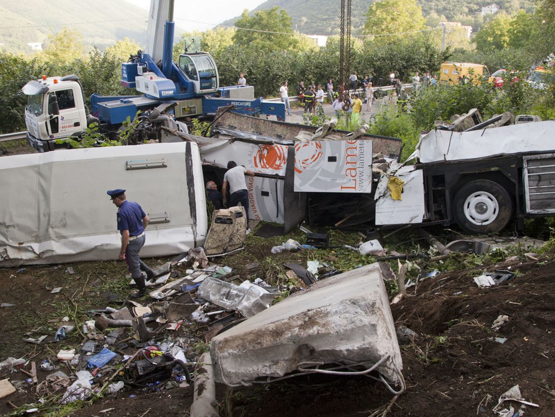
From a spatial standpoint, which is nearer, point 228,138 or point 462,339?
point 462,339

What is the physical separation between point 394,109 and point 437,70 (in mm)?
22896

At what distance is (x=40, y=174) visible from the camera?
792cm

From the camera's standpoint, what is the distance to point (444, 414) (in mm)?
3061

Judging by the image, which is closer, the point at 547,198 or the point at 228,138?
the point at 547,198

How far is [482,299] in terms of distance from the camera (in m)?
4.53

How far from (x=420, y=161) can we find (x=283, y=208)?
8.96 ft

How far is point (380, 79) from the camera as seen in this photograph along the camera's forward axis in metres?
34.2

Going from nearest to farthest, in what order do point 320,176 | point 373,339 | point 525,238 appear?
point 373,339, point 525,238, point 320,176

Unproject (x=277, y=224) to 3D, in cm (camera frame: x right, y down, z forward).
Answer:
(1, 31, 926)

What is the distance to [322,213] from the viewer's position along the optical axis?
894 cm

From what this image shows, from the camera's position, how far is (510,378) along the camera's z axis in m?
3.20

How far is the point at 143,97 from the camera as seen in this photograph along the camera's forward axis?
1603 cm

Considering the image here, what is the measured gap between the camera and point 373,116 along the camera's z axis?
1366 cm

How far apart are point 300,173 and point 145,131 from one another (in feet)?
15.3

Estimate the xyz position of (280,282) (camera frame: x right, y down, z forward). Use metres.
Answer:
(0.05, 1.10, 7.00)

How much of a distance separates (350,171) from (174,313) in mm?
3892

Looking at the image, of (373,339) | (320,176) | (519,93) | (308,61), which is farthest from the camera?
(308,61)

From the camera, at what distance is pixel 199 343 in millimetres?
5642

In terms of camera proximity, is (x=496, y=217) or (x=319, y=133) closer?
(x=496, y=217)

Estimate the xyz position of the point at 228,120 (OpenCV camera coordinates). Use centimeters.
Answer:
(-120, -214, 1147)

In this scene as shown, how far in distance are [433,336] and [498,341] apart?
2.02 ft

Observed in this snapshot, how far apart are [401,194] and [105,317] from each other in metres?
4.93
